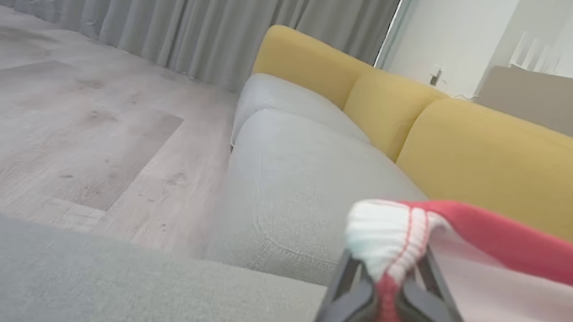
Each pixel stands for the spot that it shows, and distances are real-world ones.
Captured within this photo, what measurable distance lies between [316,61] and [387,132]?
1.14 m

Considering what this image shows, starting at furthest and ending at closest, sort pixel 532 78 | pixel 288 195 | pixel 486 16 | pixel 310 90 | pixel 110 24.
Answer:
pixel 110 24 → pixel 310 90 → pixel 486 16 → pixel 532 78 → pixel 288 195

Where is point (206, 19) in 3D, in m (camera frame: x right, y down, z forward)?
(-0.600, -1.104, 3.593)

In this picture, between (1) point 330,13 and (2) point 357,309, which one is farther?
(1) point 330,13

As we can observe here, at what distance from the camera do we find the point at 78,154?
1498 mm

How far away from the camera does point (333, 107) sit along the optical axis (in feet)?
7.79

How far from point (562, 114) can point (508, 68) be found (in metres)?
0.49

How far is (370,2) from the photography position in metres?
3.61

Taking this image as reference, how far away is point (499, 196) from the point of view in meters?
0.95

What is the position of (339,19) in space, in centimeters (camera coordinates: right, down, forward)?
(46.2, -120.3, 363.7)

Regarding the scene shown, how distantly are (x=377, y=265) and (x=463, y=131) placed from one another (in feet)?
4.23

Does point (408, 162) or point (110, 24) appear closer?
point (408, 162)

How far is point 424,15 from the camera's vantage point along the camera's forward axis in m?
2.90

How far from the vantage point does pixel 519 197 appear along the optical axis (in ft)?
2.87

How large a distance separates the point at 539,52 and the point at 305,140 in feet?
4.29

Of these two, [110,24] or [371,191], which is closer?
[371,191]

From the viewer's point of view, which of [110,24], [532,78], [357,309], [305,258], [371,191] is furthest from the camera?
[110,24]

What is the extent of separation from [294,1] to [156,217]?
2778mm

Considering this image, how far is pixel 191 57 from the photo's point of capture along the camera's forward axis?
367.5 centimetres

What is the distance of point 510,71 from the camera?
1652 millimetres

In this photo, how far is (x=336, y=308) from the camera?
7.5 centimetres

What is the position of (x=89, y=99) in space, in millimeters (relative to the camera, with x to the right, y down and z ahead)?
(-855, -263, 2097)

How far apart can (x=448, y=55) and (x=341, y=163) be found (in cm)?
155.1
